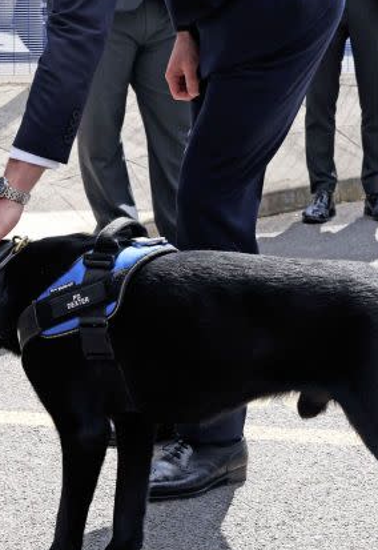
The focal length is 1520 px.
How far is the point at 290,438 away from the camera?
471 centimetres

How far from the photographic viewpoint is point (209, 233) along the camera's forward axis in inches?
160

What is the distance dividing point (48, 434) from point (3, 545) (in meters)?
0.90

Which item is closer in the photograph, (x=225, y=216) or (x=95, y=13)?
(x=95, y=13)

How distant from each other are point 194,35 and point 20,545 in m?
1.48

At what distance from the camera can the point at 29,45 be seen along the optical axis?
9290mm

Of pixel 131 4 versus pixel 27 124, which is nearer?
pixel 27 124

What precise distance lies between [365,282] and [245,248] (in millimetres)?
934

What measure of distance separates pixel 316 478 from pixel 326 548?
0.53 meters

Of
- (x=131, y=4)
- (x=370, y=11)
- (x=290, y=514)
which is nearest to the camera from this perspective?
(x=290, y=514)

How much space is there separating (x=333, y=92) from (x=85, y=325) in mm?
5212

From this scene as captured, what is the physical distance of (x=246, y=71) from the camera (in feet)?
12.9

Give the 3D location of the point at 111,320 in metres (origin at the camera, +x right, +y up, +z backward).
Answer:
(-0.17, -0.10, -3.38)

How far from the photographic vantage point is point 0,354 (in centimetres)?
567

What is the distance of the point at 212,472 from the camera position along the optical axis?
4.21 m

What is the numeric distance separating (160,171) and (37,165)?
9.30 feet

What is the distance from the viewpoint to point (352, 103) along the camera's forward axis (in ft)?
32.1

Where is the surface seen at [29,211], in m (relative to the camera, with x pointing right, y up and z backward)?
(-0.81, 0.32, -7.74)

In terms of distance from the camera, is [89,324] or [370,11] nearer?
[89,324]

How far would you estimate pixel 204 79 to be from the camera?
406 cm

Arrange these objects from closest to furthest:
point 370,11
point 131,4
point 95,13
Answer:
point 95,13
point 131,4
point 370,11

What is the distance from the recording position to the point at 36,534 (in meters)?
3.88

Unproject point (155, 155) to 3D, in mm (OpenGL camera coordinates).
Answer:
(-135, 480, -6098)
